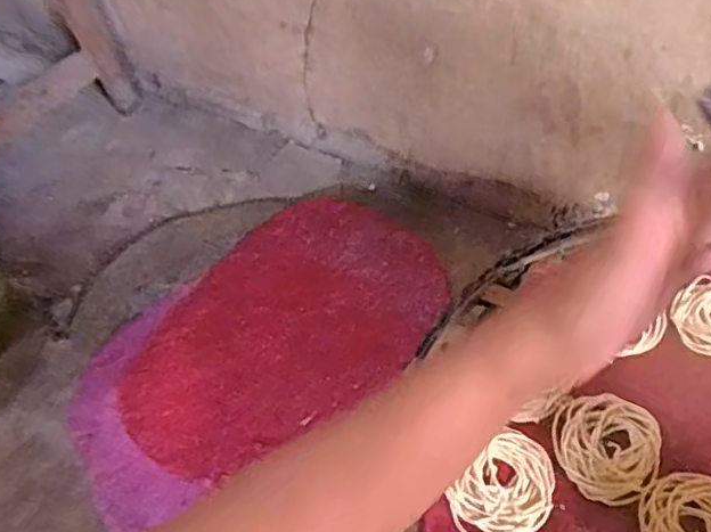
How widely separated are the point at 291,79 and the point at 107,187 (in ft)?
1.252

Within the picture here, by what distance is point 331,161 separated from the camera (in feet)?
3.479

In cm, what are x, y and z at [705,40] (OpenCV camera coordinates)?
(33.0, -21.4, 61.5)

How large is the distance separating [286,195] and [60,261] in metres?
0.353

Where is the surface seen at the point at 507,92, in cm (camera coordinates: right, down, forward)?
(17.9, -20.3, 79.9)

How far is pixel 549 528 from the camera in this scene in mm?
399

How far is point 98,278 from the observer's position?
1.024 metres

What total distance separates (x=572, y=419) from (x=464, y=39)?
505mm

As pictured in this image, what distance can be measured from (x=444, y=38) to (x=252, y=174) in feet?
1.390

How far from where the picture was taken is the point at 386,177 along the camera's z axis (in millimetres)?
1024

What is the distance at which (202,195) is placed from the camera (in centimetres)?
119.3

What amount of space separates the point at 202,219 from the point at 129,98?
348mm

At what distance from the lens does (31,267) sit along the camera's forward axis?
1.100m

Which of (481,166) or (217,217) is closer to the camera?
(481,166)

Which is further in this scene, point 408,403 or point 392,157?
point 392,157

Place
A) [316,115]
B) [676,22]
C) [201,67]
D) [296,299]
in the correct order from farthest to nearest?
[201,67], [316,115], [296,299], [676,22]

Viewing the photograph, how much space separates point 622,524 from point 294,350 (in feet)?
1.763

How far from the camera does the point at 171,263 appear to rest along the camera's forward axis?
1051mm

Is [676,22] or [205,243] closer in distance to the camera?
[676,22]

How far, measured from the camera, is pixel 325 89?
1014 millimetres

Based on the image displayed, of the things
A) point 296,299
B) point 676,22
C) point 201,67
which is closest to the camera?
point 676,22

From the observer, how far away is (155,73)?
1.285 m

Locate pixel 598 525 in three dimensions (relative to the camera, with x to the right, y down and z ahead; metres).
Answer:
(0.143, 0.153, 0.395)
